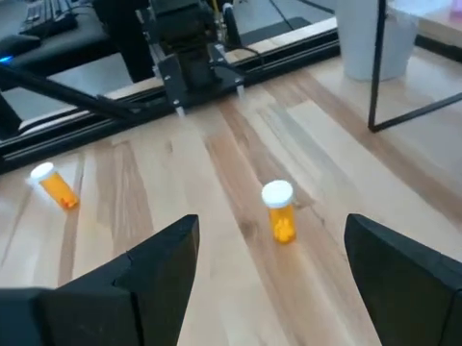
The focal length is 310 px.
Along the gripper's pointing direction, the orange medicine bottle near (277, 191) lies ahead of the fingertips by 14.7cm.
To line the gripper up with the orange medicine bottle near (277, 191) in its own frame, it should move 1.8cm right and 5.1cm down.
